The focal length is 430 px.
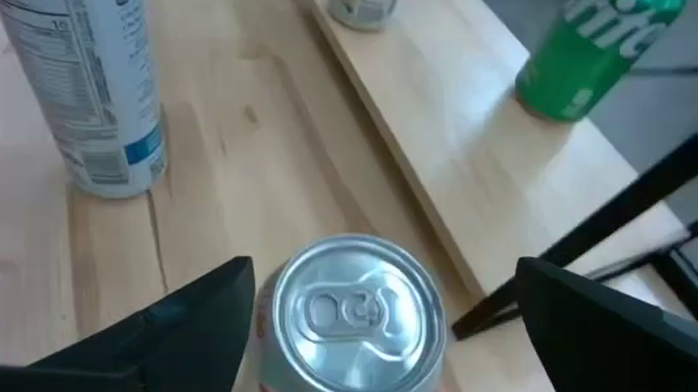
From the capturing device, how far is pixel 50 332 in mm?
213

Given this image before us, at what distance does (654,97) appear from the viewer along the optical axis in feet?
7.01

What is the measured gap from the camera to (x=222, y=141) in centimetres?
31.4

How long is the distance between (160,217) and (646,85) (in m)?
2.63

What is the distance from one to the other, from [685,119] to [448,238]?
8.141 ft

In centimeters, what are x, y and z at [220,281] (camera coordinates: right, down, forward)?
(-2.6, 1.8, 8.7)

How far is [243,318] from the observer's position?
9.5 cm

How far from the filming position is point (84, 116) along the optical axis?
209mm

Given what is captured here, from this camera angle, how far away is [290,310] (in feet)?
0.40

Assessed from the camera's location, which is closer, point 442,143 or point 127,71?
point 127,71

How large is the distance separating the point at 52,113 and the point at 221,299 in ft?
0.61

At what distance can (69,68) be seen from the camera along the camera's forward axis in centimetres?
18.9

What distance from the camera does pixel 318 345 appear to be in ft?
0.39

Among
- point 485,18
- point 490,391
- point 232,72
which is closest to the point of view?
point 490,391

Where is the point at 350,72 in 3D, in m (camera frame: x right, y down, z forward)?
(0.002, -0.096, 0.333)

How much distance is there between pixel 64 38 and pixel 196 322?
0.538 ft

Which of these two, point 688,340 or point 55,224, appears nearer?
point 688,340

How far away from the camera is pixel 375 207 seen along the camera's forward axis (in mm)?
310

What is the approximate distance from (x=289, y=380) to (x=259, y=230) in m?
0.17

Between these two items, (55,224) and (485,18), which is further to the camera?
(485,18)

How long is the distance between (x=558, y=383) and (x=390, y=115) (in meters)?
0.24

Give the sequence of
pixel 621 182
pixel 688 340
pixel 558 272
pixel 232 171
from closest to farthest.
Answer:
pixel 688 340, pixel 558 272, pixel 232 171, pixel 621 182

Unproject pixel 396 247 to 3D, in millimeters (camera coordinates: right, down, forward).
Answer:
(16, 18, 145)
